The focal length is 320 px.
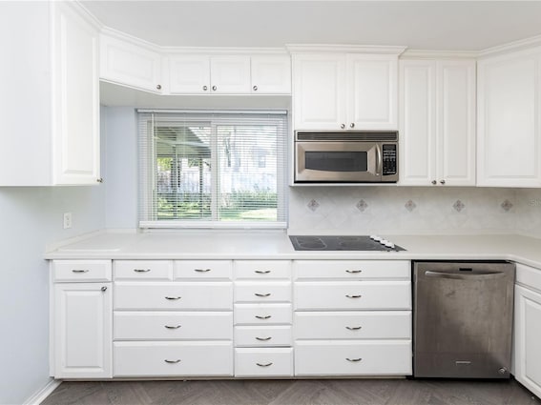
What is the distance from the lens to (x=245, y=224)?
288cm

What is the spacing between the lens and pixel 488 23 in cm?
204

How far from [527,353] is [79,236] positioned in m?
3.11

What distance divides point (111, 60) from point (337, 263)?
6.56 ft

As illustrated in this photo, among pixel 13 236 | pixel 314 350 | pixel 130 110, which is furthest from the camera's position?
pixel 130 110

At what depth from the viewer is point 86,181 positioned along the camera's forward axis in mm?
1930

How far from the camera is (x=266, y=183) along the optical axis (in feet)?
9.54

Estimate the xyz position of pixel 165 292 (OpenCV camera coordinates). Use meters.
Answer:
(-0.68, 0.58, 2.06)

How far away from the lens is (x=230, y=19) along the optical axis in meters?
1.93

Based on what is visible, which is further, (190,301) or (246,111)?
(246,111)

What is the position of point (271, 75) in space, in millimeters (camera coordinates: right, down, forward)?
(5, -930, 2359)

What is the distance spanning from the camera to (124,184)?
2.79 m

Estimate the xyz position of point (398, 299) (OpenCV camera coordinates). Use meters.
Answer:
(0.83, 0.63, 2.13)

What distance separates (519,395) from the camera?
206 cm

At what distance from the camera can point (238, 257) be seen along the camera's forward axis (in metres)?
2.08

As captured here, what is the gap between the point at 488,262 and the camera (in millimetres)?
2127

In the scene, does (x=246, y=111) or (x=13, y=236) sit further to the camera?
(x=246, y=111)

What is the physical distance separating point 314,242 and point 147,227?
4.86 feet

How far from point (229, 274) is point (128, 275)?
2.13ft

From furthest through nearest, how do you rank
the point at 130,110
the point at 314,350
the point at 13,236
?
1. the point at 130,110
2. the point at 314,350
3. the point at 13,236

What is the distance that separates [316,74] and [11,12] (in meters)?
1.82

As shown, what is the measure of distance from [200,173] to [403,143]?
1682 millimetres
